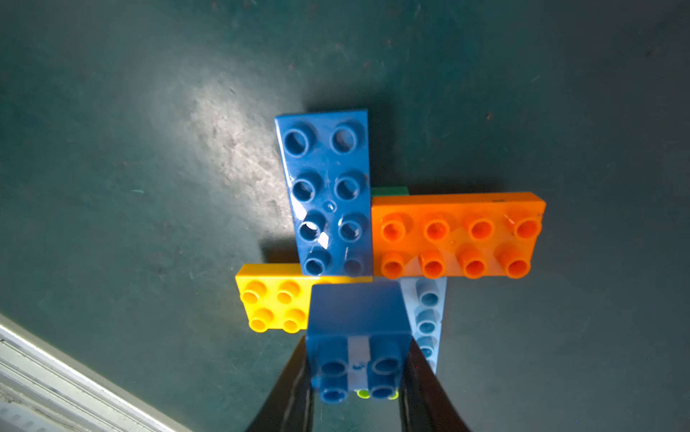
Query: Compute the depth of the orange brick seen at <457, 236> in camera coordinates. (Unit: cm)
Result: 9.9 centimeters
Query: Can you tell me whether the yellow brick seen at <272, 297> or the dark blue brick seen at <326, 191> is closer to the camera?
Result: the dark blue brick
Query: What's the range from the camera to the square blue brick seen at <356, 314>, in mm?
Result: 83 millimeters
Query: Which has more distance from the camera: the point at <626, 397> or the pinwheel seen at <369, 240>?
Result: the point at <626, 397>
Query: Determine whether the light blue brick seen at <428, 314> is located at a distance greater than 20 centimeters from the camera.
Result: no
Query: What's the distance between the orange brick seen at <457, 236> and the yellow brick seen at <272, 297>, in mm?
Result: 90 millimeters
